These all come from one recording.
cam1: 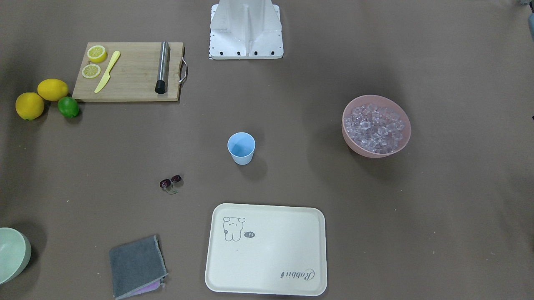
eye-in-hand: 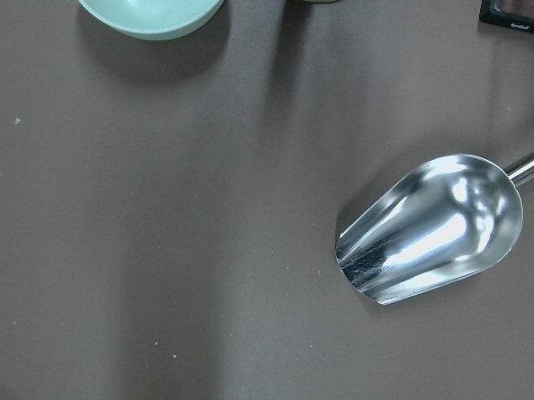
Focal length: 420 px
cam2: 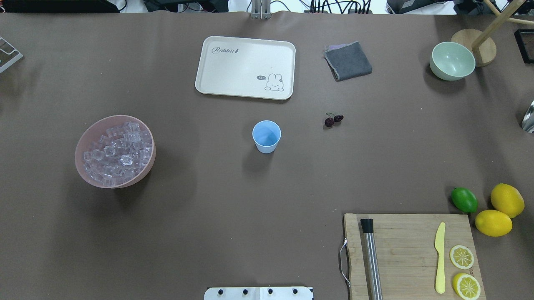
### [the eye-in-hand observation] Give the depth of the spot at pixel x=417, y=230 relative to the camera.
35.2 centimetres

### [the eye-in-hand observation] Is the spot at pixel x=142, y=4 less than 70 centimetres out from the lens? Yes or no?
yes

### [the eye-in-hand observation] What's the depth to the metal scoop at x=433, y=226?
35.1 centimetres

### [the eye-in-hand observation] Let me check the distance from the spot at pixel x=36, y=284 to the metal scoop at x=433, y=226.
34.3 centimetres

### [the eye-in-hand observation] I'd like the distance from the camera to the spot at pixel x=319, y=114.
36.9 centimetres

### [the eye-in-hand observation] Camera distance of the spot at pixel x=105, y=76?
36.5 centimetres

